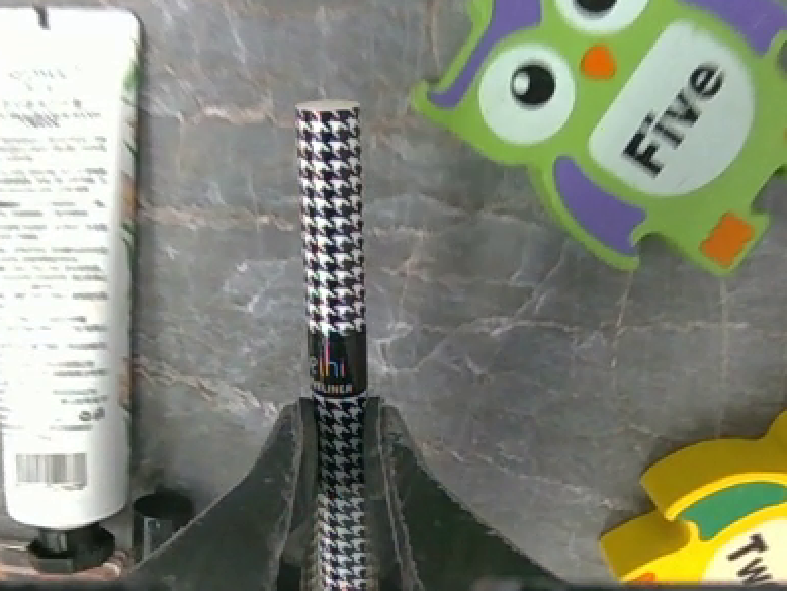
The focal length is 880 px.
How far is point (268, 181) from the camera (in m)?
0.182
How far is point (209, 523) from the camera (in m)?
0.093
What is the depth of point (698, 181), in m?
0.161
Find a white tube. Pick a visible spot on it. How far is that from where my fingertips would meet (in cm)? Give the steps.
Where the fingertips would meet: pixel (344, 423), depth ≈ 15.0 cm
White tube: pixel (45, 63), depth ≈ 17.3 cm
Forward = object depth - fingertip depth = 17.3 - 15.0 = 2.3 cm
Right of the fingertips ≈ -6.0 cm
Down from the fingertips ≈ -6.9 cm
Distance = sqrt(forward^2 + right^2 + down^2) = sqrt(2.3^2 + (-6.0)^2 + (-6.9)^2) = 9.4 cm
